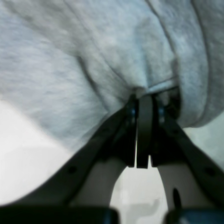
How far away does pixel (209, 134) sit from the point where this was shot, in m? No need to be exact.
Roughly 0.20 m.

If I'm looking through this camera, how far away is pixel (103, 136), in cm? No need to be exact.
It's roughly 8 cm from the lens.

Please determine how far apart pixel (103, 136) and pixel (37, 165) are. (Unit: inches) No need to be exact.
They're about 4 in apart.

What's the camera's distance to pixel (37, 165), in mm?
It's about 170 mm away.

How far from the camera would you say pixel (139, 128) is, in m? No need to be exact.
It's about 0.09 m away.

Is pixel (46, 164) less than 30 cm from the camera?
Yes

